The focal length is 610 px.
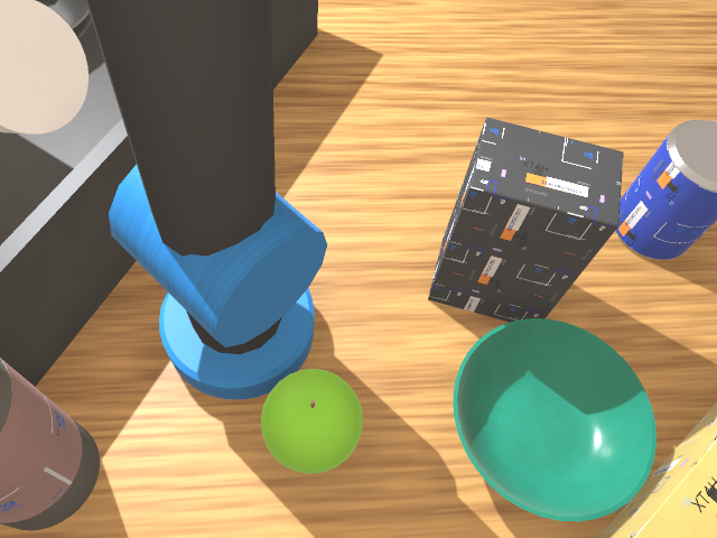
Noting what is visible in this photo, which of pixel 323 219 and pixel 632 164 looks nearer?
pixel 323 219

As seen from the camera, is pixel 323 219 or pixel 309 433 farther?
pixel 323 219

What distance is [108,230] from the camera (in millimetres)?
462

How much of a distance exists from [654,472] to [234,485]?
0.31 m

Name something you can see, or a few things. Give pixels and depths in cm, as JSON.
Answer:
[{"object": "box", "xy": [525, 221], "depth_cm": 39.8}, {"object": "bowl", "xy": [555, 419], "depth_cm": 47.4}, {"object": "can", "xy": [672, 194], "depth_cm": 49.1}]

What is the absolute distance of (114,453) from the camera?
1.449 feet

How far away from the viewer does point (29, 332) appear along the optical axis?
42.7cm

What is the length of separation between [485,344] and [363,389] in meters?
0.10

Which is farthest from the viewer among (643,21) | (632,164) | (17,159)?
(643,21)

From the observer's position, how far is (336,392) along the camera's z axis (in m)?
0.41

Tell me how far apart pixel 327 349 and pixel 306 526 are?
13.3 centimetres

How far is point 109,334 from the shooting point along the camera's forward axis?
48.6 cm

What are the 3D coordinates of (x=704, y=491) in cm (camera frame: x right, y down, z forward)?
(22.0, 14.1, 38.8)

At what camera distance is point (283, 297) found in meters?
0.38

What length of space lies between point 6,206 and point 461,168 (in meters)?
0.41

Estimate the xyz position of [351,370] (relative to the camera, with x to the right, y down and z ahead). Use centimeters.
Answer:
(-0.6, 8.1, 48.6)

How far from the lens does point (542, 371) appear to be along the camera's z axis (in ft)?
1.60

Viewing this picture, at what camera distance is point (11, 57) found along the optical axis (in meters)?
0.40
